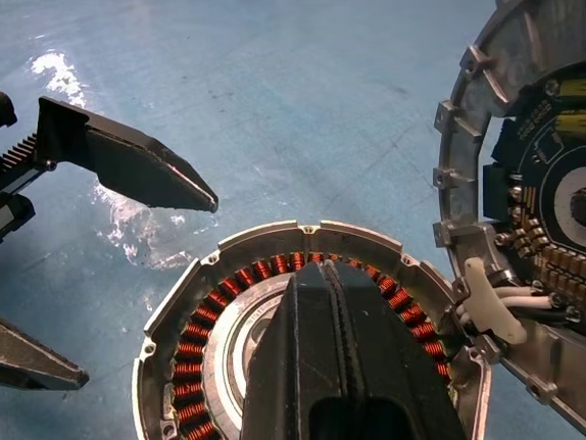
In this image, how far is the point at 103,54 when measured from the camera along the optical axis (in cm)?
31.6

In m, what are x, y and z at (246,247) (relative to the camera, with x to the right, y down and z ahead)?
(-0.016, 0.009, 0.137)

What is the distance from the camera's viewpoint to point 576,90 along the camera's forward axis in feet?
0.26

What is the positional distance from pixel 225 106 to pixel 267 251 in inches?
5.92

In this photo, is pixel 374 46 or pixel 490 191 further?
pixel 374 46

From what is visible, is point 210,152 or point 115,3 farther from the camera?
point 115,3

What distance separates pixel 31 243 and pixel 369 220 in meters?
0.16

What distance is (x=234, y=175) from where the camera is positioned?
214mm

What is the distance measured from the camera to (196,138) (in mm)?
237

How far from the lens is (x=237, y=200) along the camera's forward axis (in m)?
0.20

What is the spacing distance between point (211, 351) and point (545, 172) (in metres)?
0.10

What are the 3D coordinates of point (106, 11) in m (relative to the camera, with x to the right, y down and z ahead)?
(-0.175, -0.196, 0.372)

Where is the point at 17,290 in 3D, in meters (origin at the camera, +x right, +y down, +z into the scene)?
(-0.118, 0.030, 0.167)

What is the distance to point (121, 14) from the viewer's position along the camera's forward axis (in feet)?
1.20

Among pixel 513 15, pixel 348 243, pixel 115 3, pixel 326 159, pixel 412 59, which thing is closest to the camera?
pixel 513 15

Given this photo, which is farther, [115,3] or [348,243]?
[115,3]

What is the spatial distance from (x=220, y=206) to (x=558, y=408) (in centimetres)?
15.1

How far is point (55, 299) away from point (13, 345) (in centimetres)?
7.9

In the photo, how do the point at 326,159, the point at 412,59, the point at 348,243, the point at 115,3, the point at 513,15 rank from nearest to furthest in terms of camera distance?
the point at 513,15
the point at 348,243
the point at 326,159
the point at 412,59
the point at 115,3

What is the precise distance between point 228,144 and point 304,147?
0.144ft

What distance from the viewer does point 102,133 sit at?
138mm

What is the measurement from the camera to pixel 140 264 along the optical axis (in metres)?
0.17

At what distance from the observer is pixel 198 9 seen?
36.6 cm
